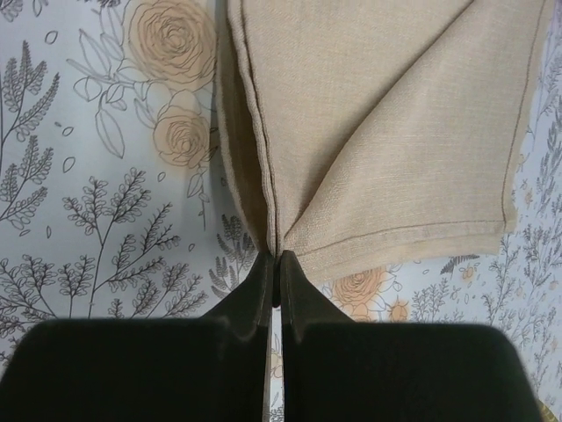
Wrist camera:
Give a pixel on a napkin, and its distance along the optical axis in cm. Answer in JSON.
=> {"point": [386, 132], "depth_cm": 20.5}
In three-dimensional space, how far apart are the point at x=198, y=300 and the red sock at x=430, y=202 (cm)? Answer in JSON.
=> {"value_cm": null}
